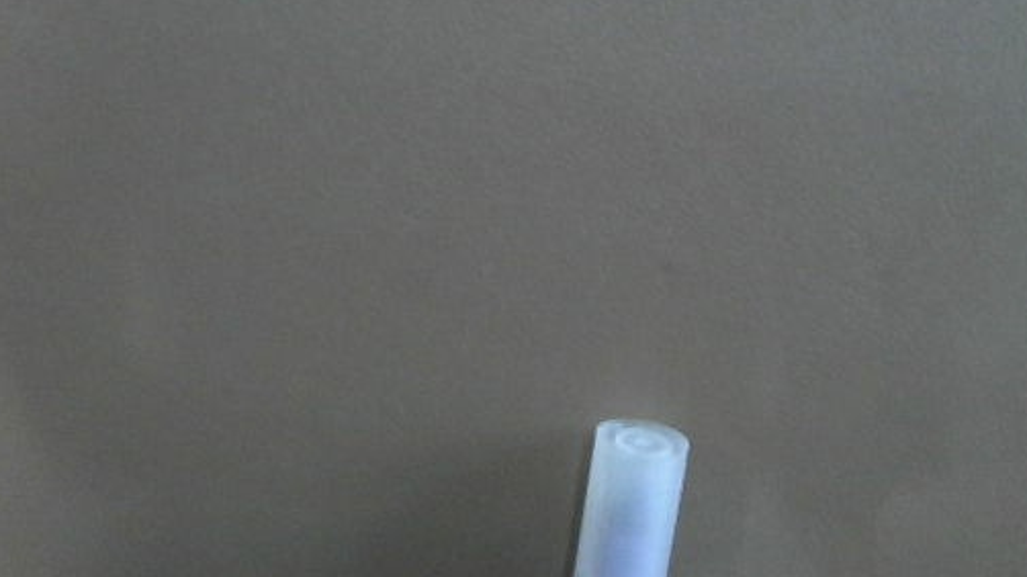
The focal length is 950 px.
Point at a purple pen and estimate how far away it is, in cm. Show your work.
Location: (637, 465)
Edge pixels: (579, 535), (670, 550)
Size in the image = sqrt((670 - 579)^2 + (550 - 535)^2) = 92 px
Real size ≈ 1.5 cm
Depth = focal length * real size / size in the image = 950 * 1.5 / 92 = 15.5 cm
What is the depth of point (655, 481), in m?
0.155
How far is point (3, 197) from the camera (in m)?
0.157
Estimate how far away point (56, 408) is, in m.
0.162
